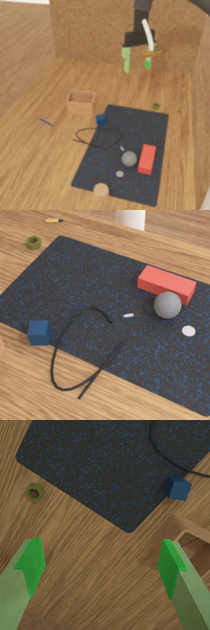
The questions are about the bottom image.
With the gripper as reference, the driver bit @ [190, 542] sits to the right.
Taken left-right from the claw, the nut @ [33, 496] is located 14 centimeters left.
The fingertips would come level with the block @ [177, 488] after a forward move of 22 centimeters.
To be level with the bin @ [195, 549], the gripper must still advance 25 centimeters.
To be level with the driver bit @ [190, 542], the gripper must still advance 25 centimeters.
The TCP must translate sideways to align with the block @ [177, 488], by 14 centimeters right.
